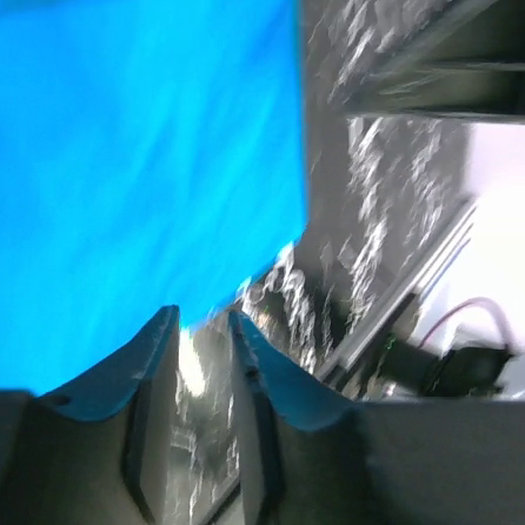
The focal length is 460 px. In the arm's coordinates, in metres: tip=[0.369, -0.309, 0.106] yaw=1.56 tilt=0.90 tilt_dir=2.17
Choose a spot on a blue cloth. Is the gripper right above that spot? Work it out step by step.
Blue cloth: at (74, 160)
Going straight down, the gripper lands at: (67, 250)
Offset right in the picture ≈ 0.008 m
Offset up in the picture ≈ 0.039 m
Picture right, in the arm's axes = (cos(yaw), sin(yaw)) = (cos(1.56), sin(1.56)) = (0.011, 1.000)
Picture up, in the arm's axes = (-sin(yaw), cos(yaw)) = (-1.000, 0.011)
Move = offset right × picture right + offset up × picture up = 0.008 × (0.011, 1.000) + 0.039 × (-1.000, 0.011) = (-0.039, 0.008) m
Target = tip + move = (0.369, -0.309) + (-0.039, 0.008) = (0.330, -0.301) m
Length of the move = √((-0.039)² + 0.008²) = 0.040 m
Lined up (within 0.02 m)? 0.040 ≥ 0.02, so no
